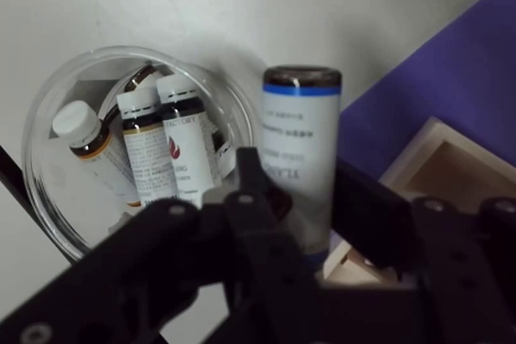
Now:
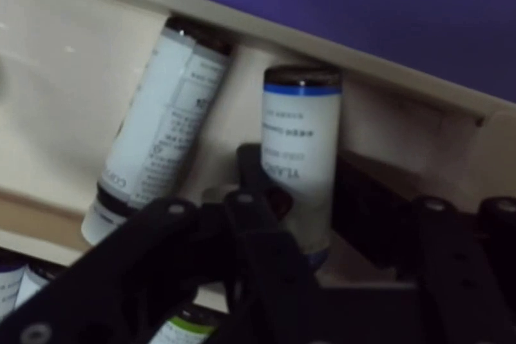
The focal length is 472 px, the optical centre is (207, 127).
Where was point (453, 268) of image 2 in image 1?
on the gripper
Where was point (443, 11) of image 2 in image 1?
out of view
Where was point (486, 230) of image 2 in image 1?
on the gripper
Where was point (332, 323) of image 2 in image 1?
on the gripper
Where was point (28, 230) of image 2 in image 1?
out of view
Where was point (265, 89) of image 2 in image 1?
moved
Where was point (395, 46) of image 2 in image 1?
out of view
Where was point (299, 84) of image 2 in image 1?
moved
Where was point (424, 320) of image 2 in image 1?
on the gripper
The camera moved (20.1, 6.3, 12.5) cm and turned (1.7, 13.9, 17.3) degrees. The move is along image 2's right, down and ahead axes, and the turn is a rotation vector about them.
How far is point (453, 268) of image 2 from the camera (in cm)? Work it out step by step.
In image 1: it moves with the camera, so can't triangulate
Estimated depth ≈ 9.3 cm
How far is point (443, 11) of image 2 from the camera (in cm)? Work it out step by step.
In image 1: out of view, so can't triangulate
Estimated depth ≈ 16.7 cm
